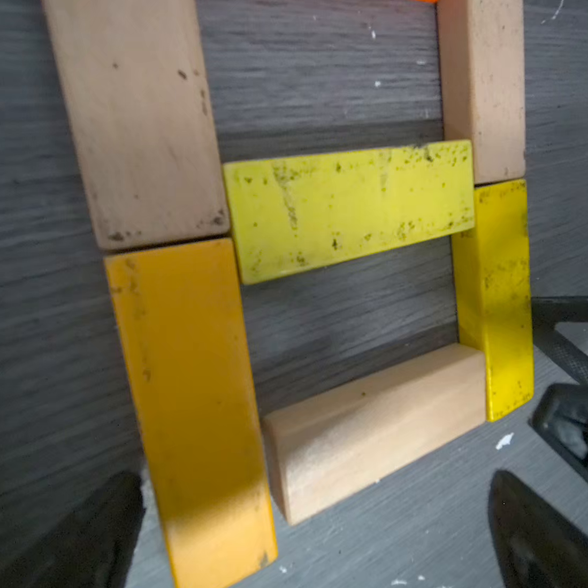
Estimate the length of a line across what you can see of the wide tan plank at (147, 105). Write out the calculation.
Actual span ≈ 3.0 cm
Opposite edges: (69, 118), (209, 96)
Span in the image = √((209 - 69)² + (118 - 96)²) = 142 px
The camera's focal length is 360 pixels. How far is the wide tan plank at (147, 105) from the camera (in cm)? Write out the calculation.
Distance from the camera = focal length × actual span / span in the image = 360 × 3.0 / 142 = 7.6 cm
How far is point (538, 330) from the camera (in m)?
0.161
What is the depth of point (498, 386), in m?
0.146
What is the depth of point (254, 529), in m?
0.104
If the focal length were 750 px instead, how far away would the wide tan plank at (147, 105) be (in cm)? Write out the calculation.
Distance from the camera = focal length × actual span / span in the image = 750 × 3.0 / 142 = 15.8 cm
